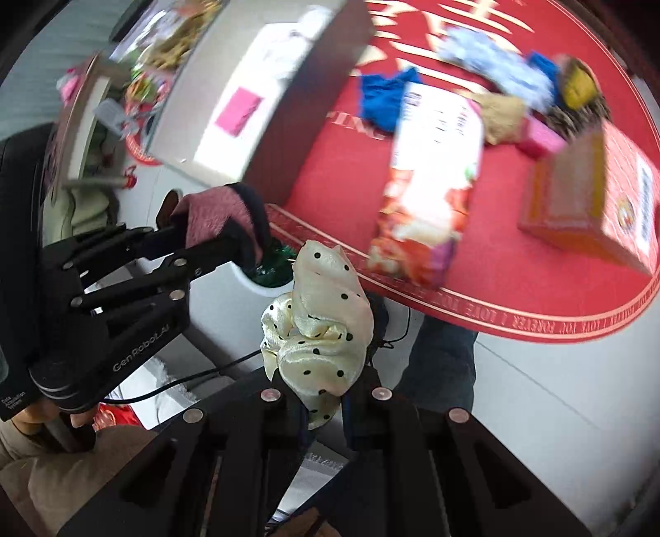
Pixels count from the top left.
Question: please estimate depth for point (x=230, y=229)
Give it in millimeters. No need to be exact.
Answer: ~148 millimetres.

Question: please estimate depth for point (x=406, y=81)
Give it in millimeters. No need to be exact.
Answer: ~184 millimetres.

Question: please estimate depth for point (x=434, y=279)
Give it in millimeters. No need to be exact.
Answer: ~169 millimetres.

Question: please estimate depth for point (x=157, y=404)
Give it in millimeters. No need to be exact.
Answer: ~633 millimetres.

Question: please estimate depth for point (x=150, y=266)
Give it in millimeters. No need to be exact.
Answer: ~1134 millimetres.

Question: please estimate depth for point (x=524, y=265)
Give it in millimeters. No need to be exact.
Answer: ~213 millimetres.

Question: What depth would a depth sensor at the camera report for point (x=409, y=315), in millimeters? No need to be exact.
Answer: ~715 millimetres.

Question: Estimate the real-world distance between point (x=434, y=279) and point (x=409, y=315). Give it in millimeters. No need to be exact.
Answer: ~582 millimetres.

